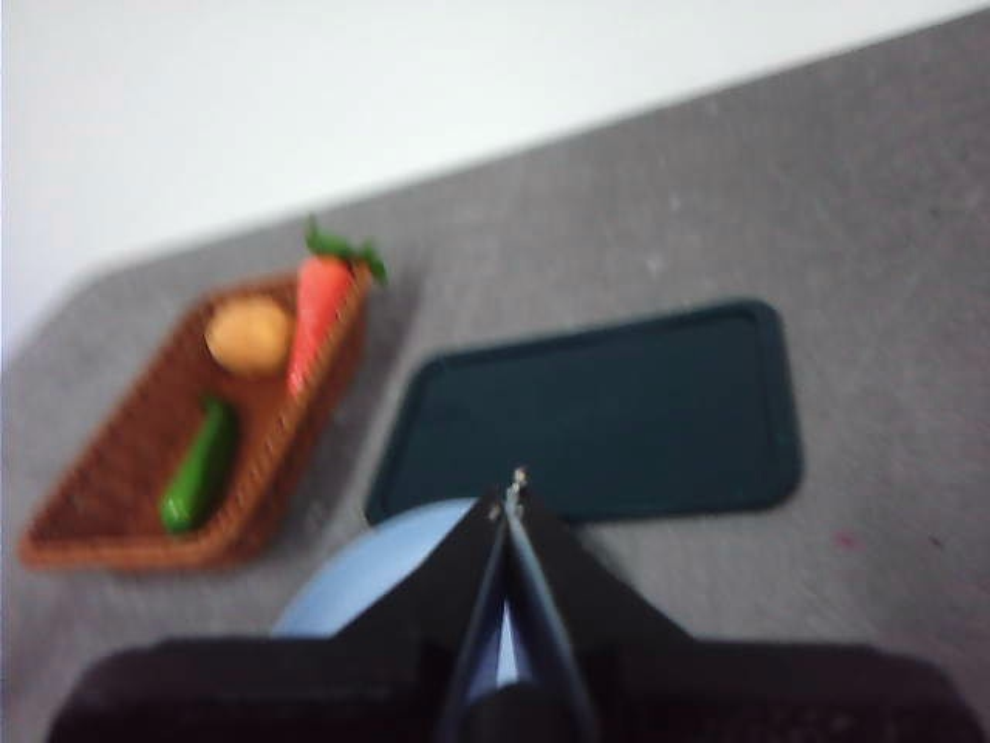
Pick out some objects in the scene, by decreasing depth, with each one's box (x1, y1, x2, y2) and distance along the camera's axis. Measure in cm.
orange round vegetable: [206, 296, 292, 378], 56.0 cm
orange carrot: [288, 255, 353, 396], 54.8 cm
brown wicker basket: [19, 266, 371, 570], 51.1 cm
green pepper: [159, 395, 238, 534], 50.2 cm
dark green tray: [367, 300, 801, 522], 42.0 cm
light blue plate: [272, 498, 473, 636], 41.3 cm

